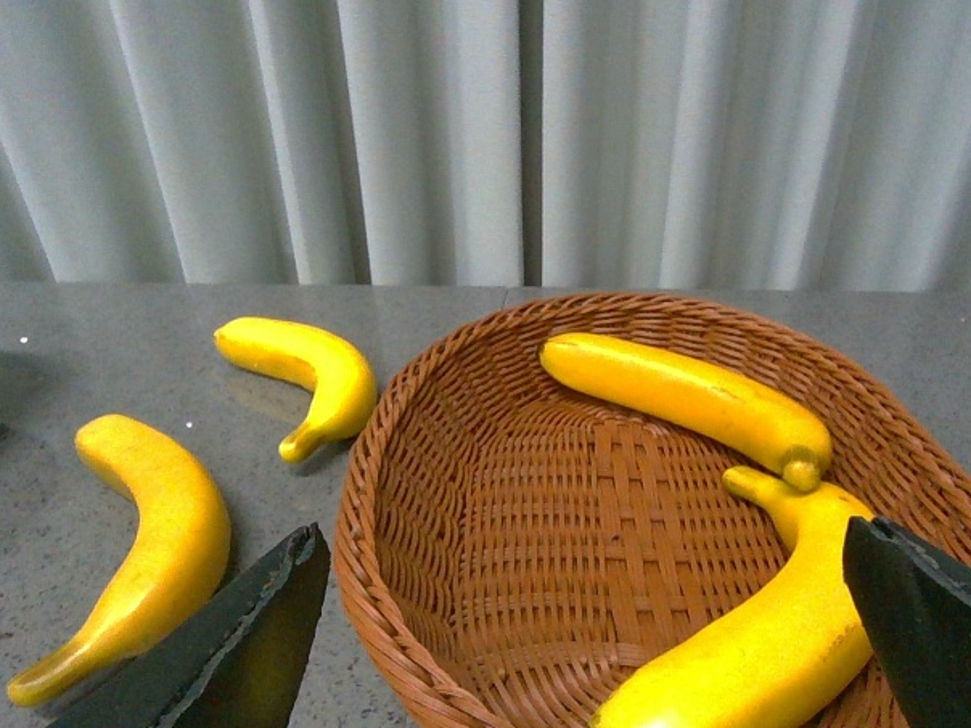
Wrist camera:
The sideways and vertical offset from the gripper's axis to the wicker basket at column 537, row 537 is 0.1 in right and 5.7 in down.
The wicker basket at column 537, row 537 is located 8.4 in from the end effector's fingertips.
